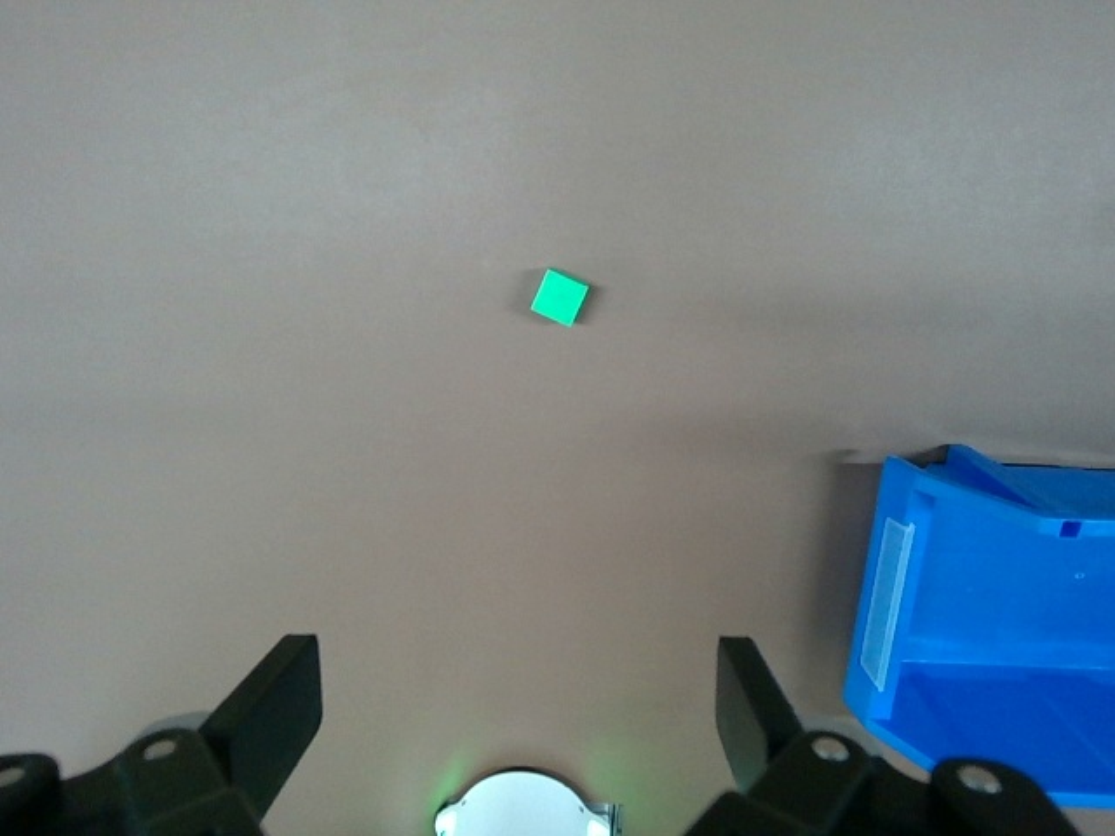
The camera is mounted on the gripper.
Is the green cube located at (560, 296) wider than 20mm in width?
Answer: yep
Relative to the green cube located at (560, 296), which way is the empty blue bin located at (976, 593) in the photo: right or left?
Answer: right
Which vertical direction in the frame gets the empty blue bin located at (976, 593) over to the green cube located at (560, 296)?
Answer: up
